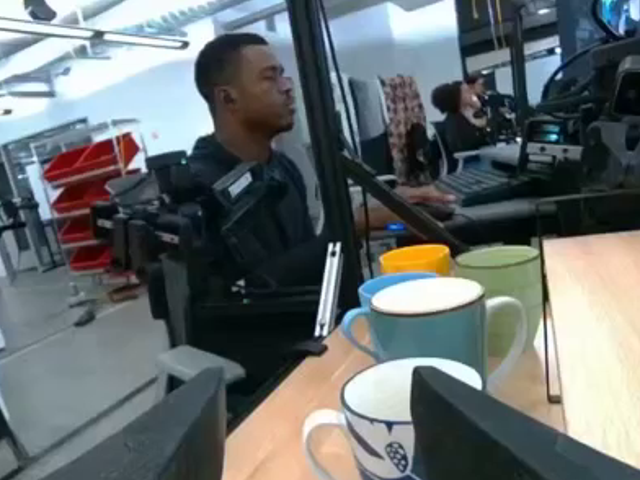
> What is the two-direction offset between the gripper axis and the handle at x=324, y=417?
right: 1.8cm, down: 12.9cm
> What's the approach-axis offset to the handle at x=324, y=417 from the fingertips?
about 18.5cm
